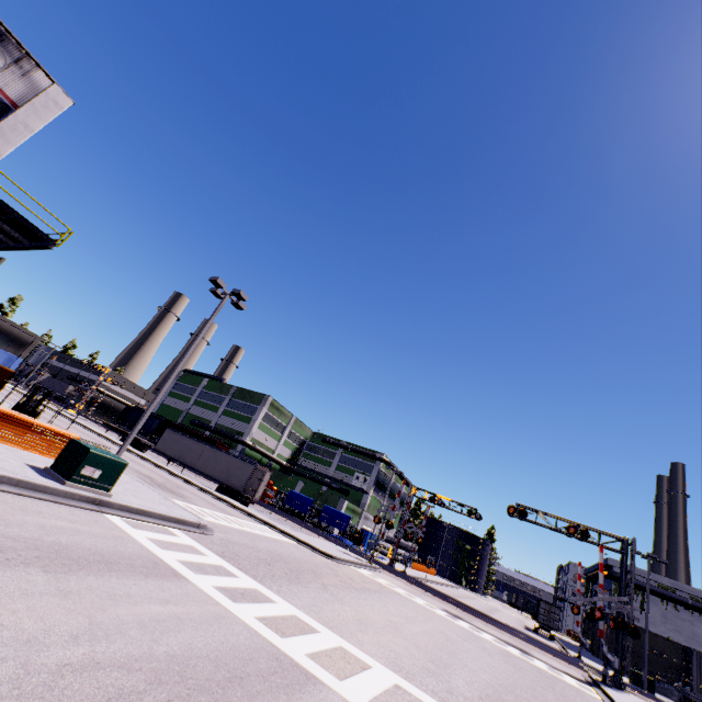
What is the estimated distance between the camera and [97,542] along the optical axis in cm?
770

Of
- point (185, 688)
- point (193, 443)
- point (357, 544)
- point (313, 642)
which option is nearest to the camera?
point (185, 688)

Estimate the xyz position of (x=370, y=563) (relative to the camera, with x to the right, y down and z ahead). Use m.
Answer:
(1.63, 18.03, 29.81)

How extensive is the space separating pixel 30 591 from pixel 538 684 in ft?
58.1

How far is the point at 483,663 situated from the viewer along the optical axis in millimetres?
13211

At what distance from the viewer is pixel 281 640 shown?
700cm

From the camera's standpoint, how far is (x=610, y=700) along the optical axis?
17.2 metres

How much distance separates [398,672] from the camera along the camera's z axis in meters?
8.15

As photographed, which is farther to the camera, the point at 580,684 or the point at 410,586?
the point at 410,586

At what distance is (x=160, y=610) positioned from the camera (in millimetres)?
5965

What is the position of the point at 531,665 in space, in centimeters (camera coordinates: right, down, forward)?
(911, 1586, 1772)

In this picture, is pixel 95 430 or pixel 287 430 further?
pixel 287 430

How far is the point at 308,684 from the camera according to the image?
18.8 ft

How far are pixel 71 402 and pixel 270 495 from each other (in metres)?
38.6

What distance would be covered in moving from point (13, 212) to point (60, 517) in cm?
1394

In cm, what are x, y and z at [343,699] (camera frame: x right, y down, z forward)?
(-12, 575, 579)

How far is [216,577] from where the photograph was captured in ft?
29.6

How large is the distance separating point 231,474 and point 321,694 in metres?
31.1

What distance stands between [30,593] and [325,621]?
7.20 metres

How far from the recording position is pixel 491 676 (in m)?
11.8

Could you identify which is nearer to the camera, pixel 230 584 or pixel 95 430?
pixel 230 584

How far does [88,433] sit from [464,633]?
3681 centimetres

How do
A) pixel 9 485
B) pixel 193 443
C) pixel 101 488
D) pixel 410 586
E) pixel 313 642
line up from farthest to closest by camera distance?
pixel 193 443 → pixel 410 586 → pixel 101 488 → pixel 9 485 → pixel 313 642
